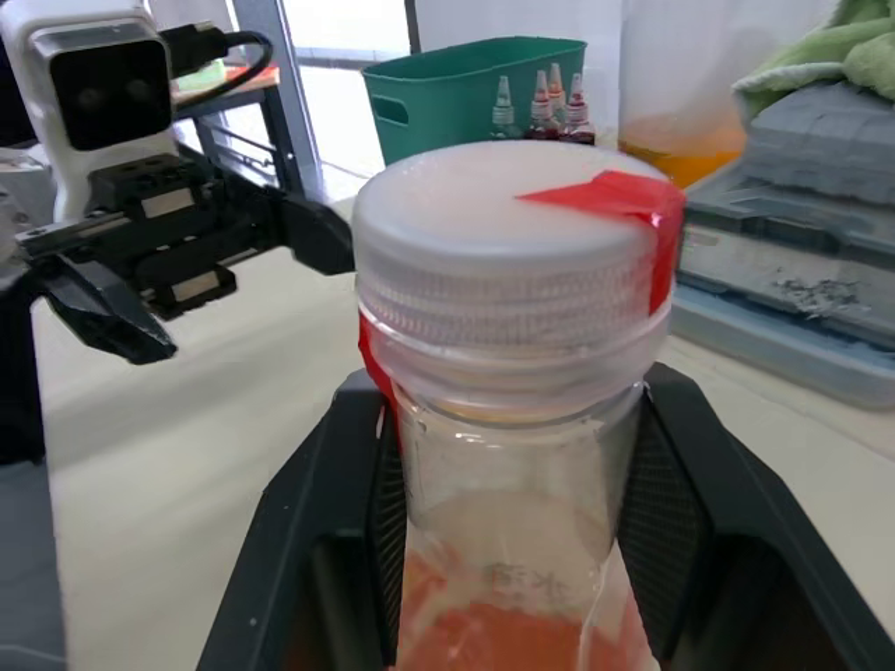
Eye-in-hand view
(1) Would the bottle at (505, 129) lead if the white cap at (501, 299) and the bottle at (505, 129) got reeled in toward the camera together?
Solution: no
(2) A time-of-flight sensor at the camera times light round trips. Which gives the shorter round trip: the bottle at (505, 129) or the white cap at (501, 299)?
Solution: the white cap
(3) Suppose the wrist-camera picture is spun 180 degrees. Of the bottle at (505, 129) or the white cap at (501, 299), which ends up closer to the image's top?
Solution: the white cap
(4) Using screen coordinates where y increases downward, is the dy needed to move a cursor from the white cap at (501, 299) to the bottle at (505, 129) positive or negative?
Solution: negative
